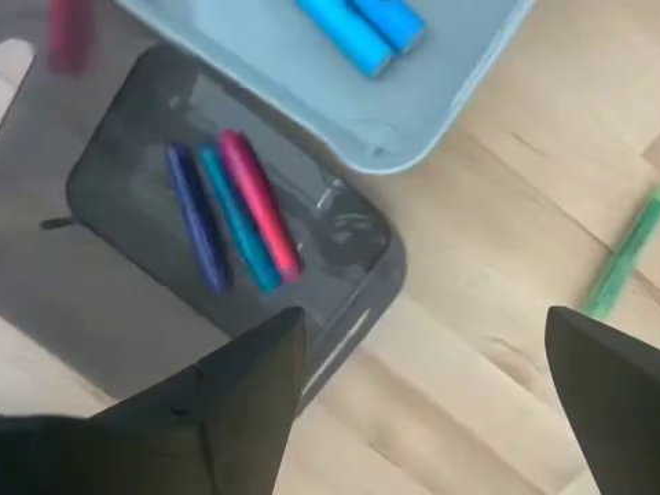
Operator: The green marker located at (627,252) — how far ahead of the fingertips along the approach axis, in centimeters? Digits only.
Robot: 13
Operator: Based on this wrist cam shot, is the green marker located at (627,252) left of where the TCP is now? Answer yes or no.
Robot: No.
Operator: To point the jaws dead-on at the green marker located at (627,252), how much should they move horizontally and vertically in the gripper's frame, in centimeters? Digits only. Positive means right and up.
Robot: (12, -3)
